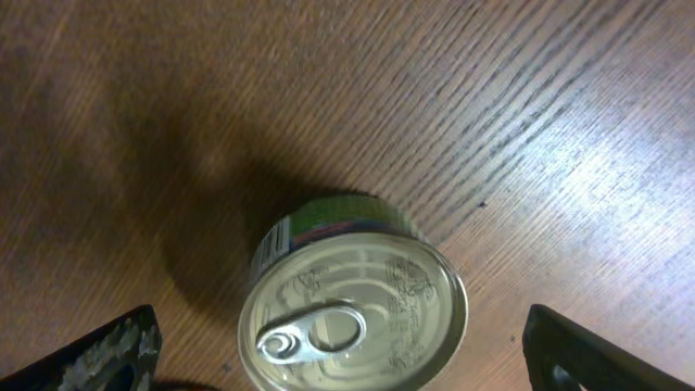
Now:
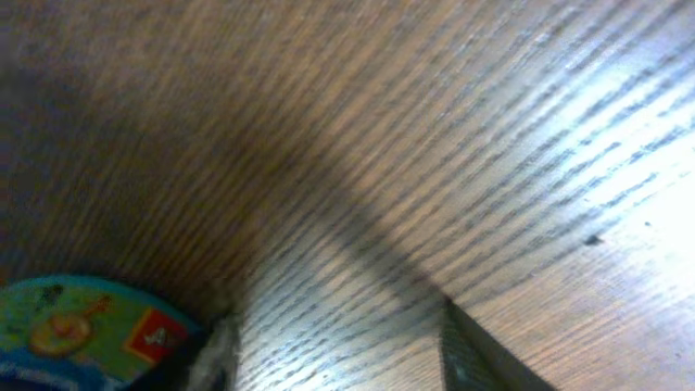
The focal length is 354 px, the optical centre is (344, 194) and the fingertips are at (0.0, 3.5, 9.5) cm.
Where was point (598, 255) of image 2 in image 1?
[487, 213]
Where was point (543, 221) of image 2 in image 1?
[452, 195]
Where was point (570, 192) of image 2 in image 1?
[463, 177]
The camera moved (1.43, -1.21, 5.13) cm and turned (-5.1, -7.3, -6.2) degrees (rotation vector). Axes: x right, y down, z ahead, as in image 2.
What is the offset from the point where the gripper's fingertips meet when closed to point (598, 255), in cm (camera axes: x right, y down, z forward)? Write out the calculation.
Same point in image 1: (487, 213)
Lens distortion: small
With the camera's turn undone = (487, 213) rotated by (5.1, 7.3, 6.2) degrees = (541, 200)
Disparity in x = 541 − 598 = -57 px
Pixels from centre = 541 − 344 = 197 px
Depth = (focal length × move right − pixels from centre × move ahead) ÷ disparity = (354 × 1.43 − 197 × 5.13) ÷ (-57) = (506.22 − 1010.61) ÷ (-57) = -504.39 ÷ (-57) = 8.8 cm
Right of the camera = (x − centre x) × depth ÷ focal length = (598 − 344) × 8.8 ÷ 354 = 6.3 cm
Down from the camera = (y − centre y) × depth ÷ focal length = (255 − 194) × 8.8 ÷ 354 = 1.5 cm
Offset = (right, down, depth) − fingertips = (6.3, 1.5, 8.8) − (0.0, 3.5, 9.5) = (6.3, -2.0, -0.7) cm
Is that point where the fingertips would close? no
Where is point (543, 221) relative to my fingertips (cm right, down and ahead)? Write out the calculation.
Same point in image 1: (452, 195)
Lens distortion: small
With the camera's turn undone = (452, 195) rotated by (5.1, 7.3, 6.2) degrees = (505, 178)
Disparity in y = 178 − 221 = -43 px
Pixels from centre = 178 − 194 = -16 px
Depth = (focal length × move down − pixels from centre × move ahead) ÷ disparity = (354 × (-1.21) − (-16) × 5.13) ÷ (-43) = (-428.34 − (-82.08)) ÷ (-43) = -346.26 ÷ (-43) = 8.1 cm
Right of the camera = (x − centre x) × depth ÷ focal length = (543 − 344) × 8.1 ÷ 354 = 4.6 cm
Down from the camera = (y − centre y) × depth ÷ focal length = (221 − 194) × 8.1 ÷ 354 = 0.6 cm
Offset = (right, down, depth) − fingertips = (4.6, 0.6, 8.1) − (0.0, 3.5, 9.5) = (4.6, -2.9, -1.4) cm
Is that point where the fingertips would close? no
